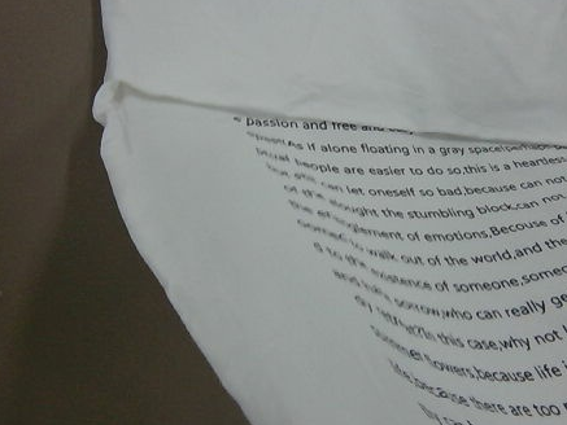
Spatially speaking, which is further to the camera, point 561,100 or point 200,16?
point 561,100

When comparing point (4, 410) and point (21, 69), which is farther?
point (21, 69)

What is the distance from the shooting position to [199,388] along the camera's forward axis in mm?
424

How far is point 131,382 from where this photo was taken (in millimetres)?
412

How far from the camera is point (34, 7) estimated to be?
0.432 metres

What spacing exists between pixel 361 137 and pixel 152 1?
0.629 feet

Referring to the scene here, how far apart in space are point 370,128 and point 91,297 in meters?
0.249

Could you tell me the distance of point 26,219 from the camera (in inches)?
16.10

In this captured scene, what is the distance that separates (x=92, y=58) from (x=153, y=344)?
0.208 meters

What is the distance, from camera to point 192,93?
1.489 ft

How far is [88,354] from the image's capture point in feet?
1.337

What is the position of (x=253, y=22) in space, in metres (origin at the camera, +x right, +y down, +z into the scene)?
(-0.023, -0.150, 0.476)

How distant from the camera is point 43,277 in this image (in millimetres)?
406

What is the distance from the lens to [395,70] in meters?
0.500

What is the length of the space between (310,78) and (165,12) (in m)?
0.121

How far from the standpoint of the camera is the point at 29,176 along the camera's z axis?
1.357ft

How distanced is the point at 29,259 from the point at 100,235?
0.047 m

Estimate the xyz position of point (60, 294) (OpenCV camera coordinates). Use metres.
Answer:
(-0.148, 0.055, 0.408)

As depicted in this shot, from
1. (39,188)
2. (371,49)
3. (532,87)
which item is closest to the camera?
(39,188)

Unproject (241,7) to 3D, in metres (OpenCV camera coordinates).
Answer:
(-0.033, -0.162, 0.475)

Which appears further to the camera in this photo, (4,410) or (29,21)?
(29,21)

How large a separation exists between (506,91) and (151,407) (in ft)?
1.289

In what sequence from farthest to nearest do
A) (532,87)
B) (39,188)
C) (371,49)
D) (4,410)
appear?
(532,87) → (371,49) → (39,188) → (4,410)
